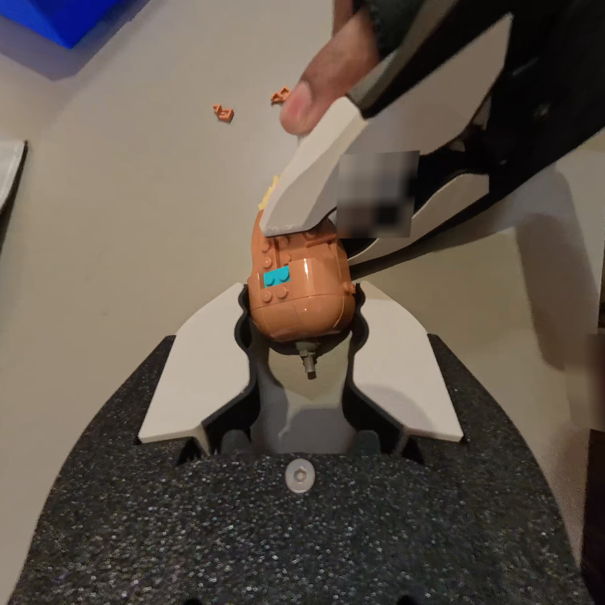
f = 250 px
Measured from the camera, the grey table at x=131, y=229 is 16.7 centimetres away.
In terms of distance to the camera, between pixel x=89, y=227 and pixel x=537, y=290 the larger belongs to pixel x=89, y=227.
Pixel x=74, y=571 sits 3.9 centimetres from the camera.
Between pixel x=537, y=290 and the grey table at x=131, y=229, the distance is 25.1 centimetres.
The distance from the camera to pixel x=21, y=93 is 19.6 centimetres.
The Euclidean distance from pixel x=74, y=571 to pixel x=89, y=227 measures 19.1 centimetres.
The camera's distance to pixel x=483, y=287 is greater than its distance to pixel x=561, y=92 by 6.4 centimetres.
